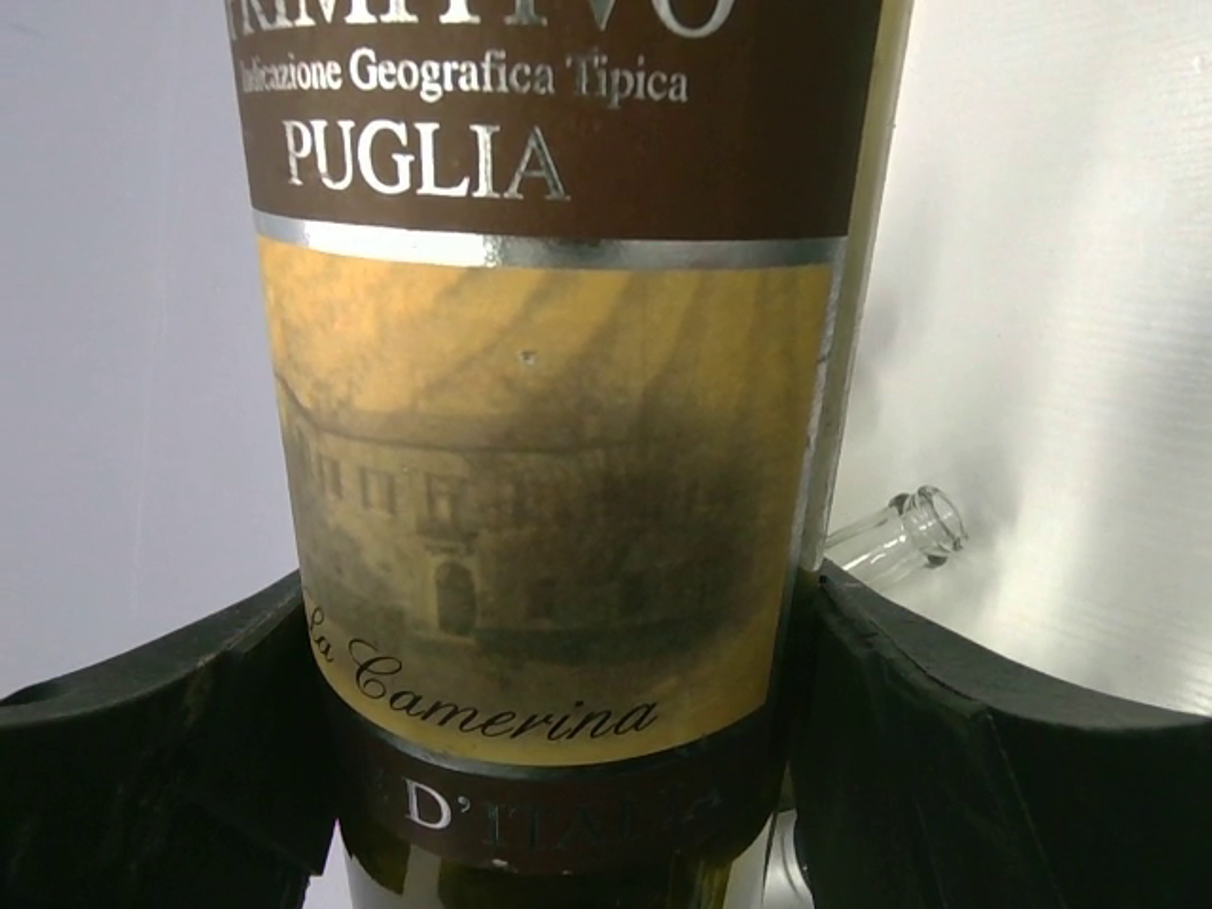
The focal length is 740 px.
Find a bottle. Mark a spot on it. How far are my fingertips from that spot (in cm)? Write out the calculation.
Where the fingertips would meet: pixel (579, 557), depth: about 14.9 cm
Bottle: pixel (553, 222), depth: about 6.3 cm
Ahead = object depth - fingertip depth = 6.3 - 14.9 = -8.6 cm
Right of the fingertips: about 0.1 cm
Down from the fingertips: about -3.9 cm
Total distance = sqrt(ahead^2 + right^2 + down^2) = sqrt((-8.6)^2 + 0.1^2 + (-3.9)^2) = 9.4 cm
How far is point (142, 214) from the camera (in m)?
0.556
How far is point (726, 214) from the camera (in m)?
0.067
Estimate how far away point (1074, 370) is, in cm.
28.6
